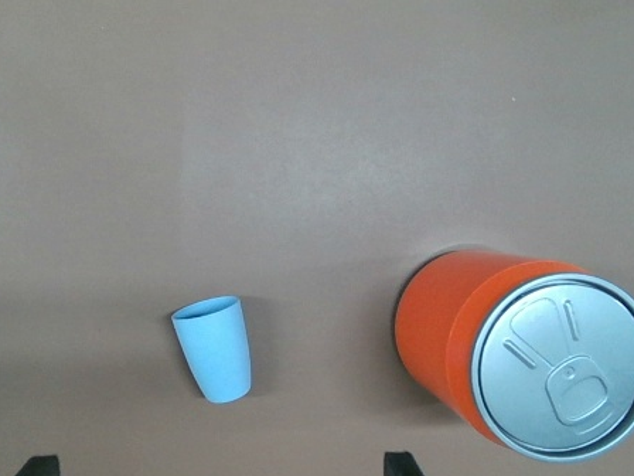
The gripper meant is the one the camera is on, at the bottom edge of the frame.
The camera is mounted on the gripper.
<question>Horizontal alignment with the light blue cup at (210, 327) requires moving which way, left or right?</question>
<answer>left</answer>
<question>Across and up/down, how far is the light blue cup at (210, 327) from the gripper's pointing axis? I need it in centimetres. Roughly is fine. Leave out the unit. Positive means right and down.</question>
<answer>(-4, 6)</answer>
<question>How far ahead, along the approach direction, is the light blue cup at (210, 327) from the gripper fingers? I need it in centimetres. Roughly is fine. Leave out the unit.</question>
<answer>42</answer>
